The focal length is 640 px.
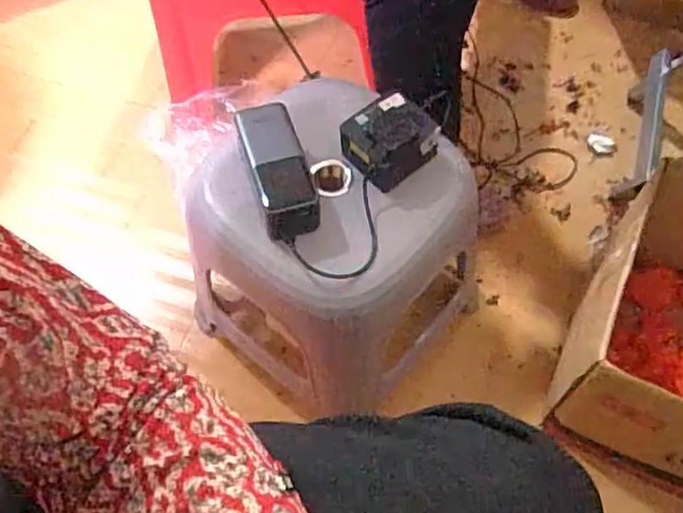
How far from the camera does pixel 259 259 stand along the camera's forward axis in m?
0.622

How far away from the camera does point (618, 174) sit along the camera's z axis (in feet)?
3.437

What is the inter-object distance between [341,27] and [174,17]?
317 millimetres

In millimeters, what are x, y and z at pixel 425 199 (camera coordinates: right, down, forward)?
(87, -58, 654)

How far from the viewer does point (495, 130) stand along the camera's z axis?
1114mm

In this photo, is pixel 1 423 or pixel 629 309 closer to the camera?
pixel 1 423

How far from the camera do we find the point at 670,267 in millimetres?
881

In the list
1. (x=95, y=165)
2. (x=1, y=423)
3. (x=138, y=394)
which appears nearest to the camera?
(x=1, y=423)

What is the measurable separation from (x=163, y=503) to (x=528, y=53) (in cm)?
112.1

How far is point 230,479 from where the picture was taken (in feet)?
0.951

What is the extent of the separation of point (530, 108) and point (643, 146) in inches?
7.78

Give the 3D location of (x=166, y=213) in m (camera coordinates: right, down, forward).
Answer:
(-0.274, -0.067, 1.013)

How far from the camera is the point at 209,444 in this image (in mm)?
301

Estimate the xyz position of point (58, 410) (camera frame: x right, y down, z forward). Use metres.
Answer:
(-0.125, 0.068, 0.285)

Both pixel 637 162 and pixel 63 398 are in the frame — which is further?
pixel 637 162

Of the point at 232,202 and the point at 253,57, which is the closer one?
the point at 232,202

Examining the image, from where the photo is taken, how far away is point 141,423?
0.306 meters

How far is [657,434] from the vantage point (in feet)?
2.305

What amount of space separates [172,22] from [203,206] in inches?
18.49

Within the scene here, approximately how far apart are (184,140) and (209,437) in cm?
82.9

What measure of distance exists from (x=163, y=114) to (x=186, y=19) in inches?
6.10

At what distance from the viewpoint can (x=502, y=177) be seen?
1.049m

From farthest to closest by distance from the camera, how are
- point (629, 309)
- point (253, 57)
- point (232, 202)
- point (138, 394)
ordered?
point (253, 57)
point (629, 309)
point (232, 202)
point (138, 394)
